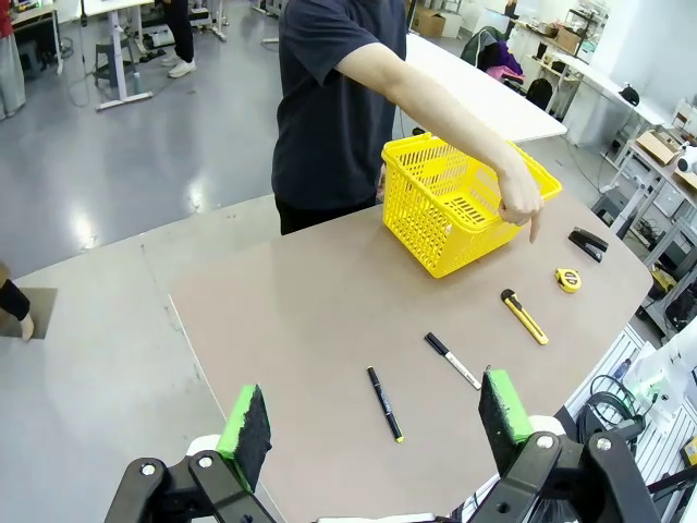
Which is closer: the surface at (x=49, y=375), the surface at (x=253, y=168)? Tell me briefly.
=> the surface at (x=49, y=375)
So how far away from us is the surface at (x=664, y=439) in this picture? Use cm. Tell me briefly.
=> Somewhere near 75.4 cm.
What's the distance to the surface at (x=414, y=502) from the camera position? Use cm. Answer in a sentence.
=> I'd estimate 50.5 cm.
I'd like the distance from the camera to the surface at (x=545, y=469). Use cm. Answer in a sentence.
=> The depth is 7.8 cm.
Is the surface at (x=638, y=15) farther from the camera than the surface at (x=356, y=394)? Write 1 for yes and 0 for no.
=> 1
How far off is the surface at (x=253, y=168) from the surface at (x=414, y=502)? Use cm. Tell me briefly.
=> 222.5 cm or so.
